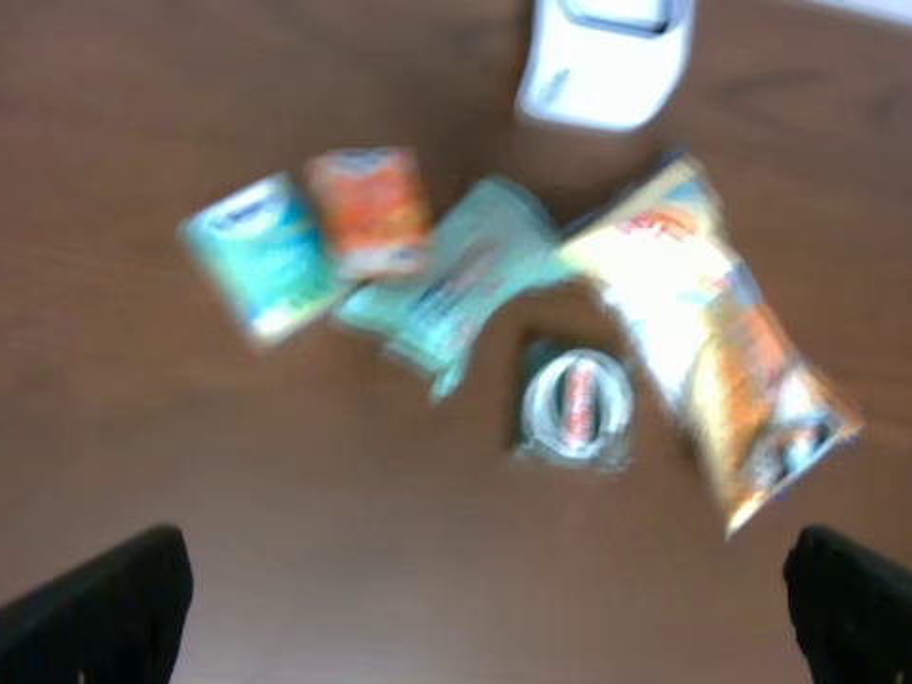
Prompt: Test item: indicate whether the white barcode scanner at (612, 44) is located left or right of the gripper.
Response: right

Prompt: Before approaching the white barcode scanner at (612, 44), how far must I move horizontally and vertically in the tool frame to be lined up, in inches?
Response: 2.9 in to the right, 2.8 in up

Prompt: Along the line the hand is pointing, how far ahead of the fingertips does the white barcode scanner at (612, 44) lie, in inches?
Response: 12.6 in

